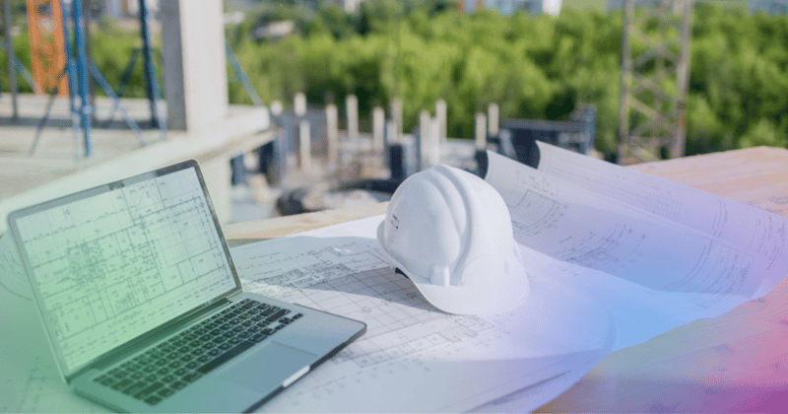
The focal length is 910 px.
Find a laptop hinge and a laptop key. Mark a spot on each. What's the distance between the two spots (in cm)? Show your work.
Laptop hinge: at (151, 338), depth ≈ 116.8 cm
Laptop key: at (226, 357), depth ≈ 113.4 cm
Offset in the image plane ≈ 10.4 cm
Depth offset = 116.8 - 113.4 = 3.4 cm
Total distance = sqrt(offset in the image plane^2 + depth offset^2) = sqrt(10.4^2 + 3.4^2) = 10.9 cm
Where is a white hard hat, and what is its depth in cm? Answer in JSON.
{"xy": [454, 242], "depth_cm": 132.3}
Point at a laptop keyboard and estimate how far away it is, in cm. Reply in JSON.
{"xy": [196, 352], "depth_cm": 114.1}
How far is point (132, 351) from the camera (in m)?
1.14
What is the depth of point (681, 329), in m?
1.29
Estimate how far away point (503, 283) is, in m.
1.34
